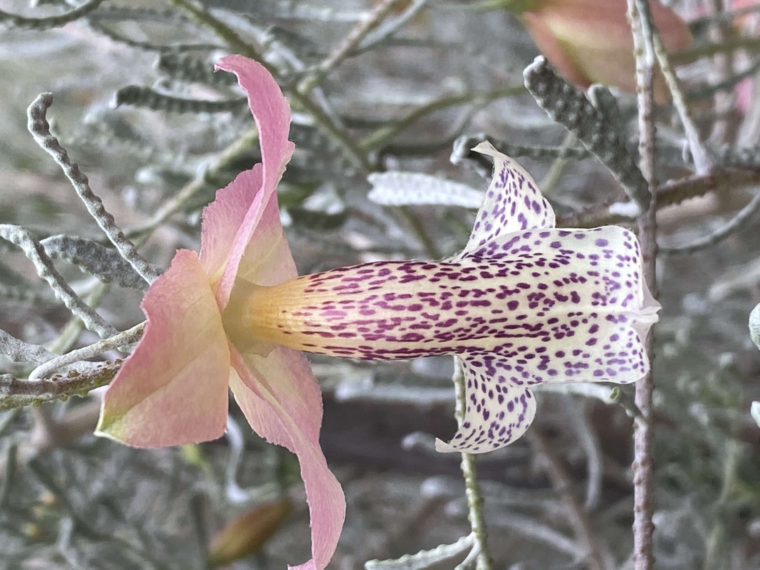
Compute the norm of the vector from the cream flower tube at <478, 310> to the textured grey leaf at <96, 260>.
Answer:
Approximately 2.5 centimeters.
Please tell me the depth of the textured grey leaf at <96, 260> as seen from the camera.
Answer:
Approximately 6.9 centimeters.
